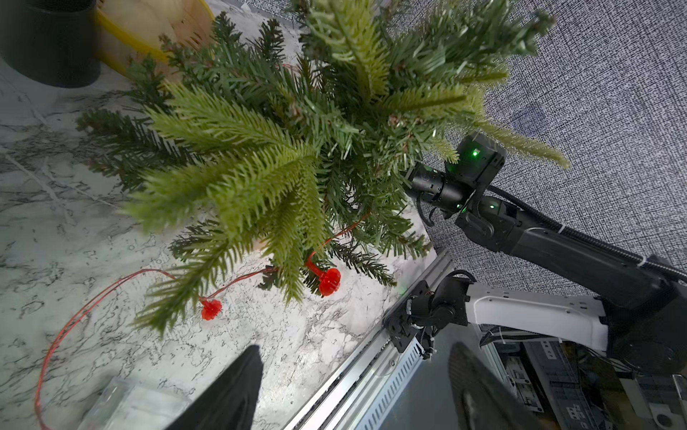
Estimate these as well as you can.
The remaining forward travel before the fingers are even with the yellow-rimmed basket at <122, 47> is 11.5 inches.
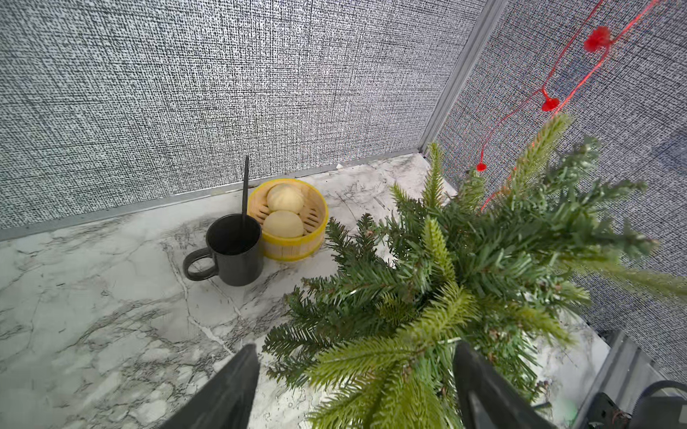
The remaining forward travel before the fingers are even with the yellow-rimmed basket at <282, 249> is 12.3 inches.
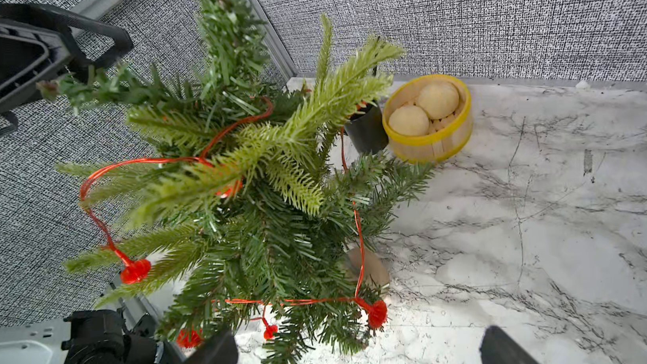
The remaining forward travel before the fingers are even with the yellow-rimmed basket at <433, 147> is 15.6 inches.
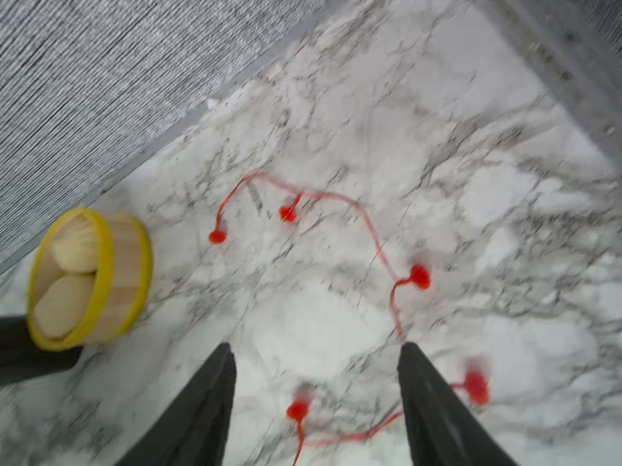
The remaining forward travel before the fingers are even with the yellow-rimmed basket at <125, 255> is 9.2 inches.
